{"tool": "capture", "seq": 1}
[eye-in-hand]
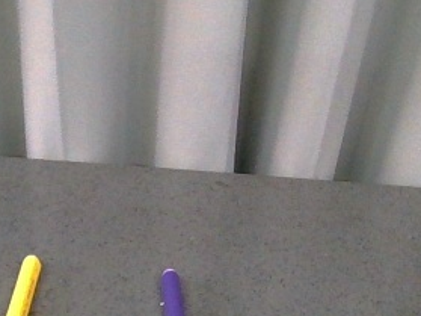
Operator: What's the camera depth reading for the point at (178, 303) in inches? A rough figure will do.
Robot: It's about 18 inches away.
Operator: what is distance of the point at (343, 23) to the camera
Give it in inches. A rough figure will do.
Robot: Close to 24 inches.
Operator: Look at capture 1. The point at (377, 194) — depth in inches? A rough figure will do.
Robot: It's 27 inches away.
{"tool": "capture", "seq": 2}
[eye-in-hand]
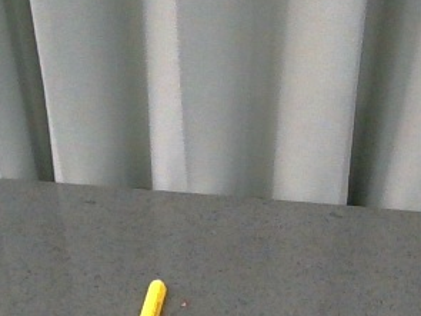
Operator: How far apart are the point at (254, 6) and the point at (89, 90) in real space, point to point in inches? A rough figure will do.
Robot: Roughly 8 inches in a straight line.
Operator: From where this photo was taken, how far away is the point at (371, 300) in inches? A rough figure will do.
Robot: That's 20 inches.
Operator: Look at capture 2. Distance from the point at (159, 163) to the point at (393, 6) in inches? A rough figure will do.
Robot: About 12 inches apart.
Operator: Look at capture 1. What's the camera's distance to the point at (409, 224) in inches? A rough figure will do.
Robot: It's roughly 25 inches from the lens.
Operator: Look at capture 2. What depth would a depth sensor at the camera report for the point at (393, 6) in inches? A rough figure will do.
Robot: Maybe 24 inches.
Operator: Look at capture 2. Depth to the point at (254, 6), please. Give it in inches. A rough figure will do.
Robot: Approximately 24 inches.
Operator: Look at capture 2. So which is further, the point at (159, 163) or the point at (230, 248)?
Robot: The point at (159, 163), I'd say.
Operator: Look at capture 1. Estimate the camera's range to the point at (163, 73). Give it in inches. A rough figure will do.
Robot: 25 inches.
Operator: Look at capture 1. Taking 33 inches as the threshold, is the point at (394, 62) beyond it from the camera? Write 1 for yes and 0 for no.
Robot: 0
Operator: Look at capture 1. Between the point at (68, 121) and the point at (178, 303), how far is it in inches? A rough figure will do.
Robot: approx 11 inches
